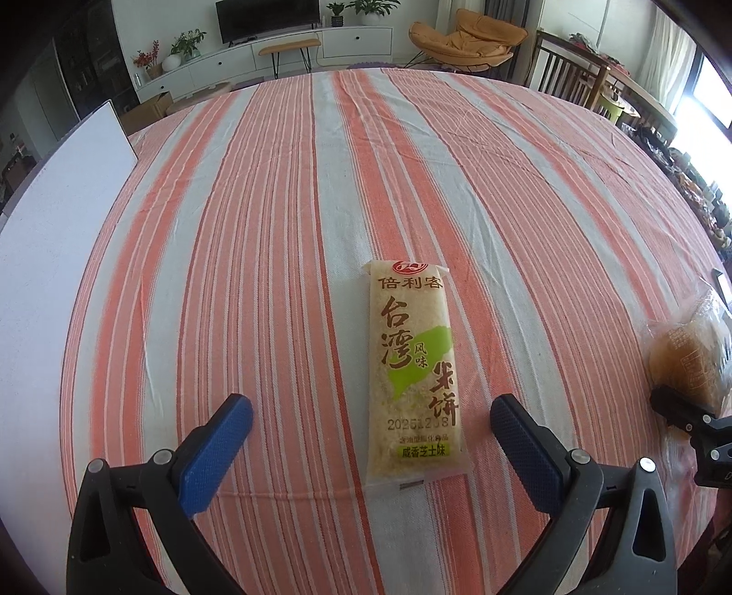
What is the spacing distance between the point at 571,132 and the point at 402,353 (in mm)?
415

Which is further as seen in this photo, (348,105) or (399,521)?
(348,105)

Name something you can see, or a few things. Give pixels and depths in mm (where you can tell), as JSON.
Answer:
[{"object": "white board", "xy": [50, 219]}, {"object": "orange-and-white striped cloth", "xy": [366, 159], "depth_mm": 186}, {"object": "long rice-cracker packet", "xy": [414, 371], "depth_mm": 103}]

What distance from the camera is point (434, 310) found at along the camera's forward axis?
0.114 m

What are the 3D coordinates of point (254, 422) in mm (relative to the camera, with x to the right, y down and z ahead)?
(-50, 47, 108)

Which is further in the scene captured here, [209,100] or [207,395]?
[209,100]

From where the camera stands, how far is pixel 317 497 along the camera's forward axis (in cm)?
9.5

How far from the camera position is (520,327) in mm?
129

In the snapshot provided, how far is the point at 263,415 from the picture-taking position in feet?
0.360

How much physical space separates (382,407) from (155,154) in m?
0.362

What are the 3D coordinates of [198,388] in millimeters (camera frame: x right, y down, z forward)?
(-81, 36, 113)

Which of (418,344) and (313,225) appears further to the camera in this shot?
(313,225)

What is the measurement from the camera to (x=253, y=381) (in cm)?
11.6

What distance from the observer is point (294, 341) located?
0.125 m

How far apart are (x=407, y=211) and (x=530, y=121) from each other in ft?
0.886

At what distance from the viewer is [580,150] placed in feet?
0.755

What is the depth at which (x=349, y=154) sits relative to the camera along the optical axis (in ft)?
0.624

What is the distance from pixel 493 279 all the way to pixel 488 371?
52 mm
